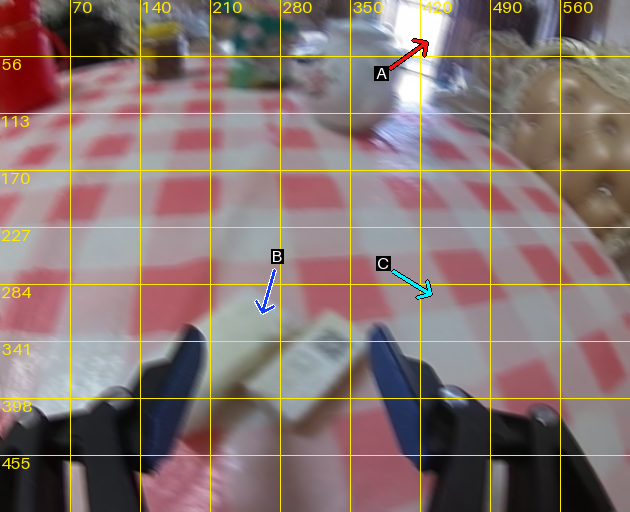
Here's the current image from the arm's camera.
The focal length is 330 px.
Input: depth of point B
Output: 17.3 centimetres
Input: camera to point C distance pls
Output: 23.0 centimetres
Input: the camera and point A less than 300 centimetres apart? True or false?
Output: False
